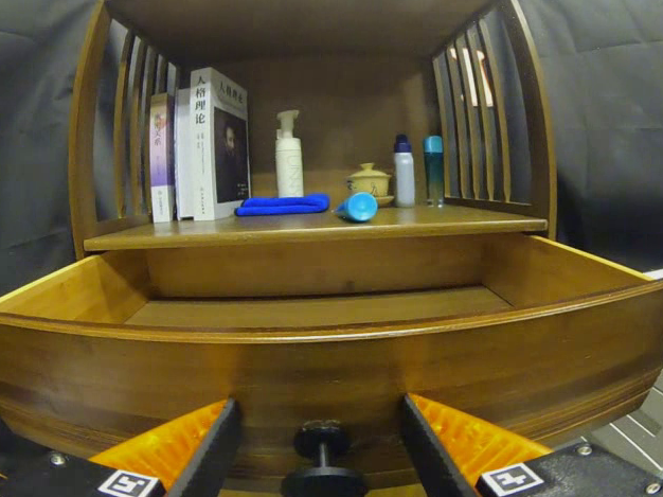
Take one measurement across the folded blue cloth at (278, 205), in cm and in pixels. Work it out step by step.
True size ≈ 14.3 cm
Edges: (237, 208), (330, 202)
Size in pixels = √((330 - 237)² + (208 - 202)²) = 93 px
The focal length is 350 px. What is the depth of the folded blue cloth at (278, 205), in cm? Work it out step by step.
Depth = focal length · true size / size in pixels = 350 · 14.3 / 93 = 53.8 cm
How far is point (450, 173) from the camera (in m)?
0.632
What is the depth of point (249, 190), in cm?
62.3
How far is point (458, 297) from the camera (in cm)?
43.0
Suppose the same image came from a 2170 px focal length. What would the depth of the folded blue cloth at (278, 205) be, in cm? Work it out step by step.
Depth = focal length · true size / size in pixels = 2170 · 14.3 / 93 = 333.7 cm
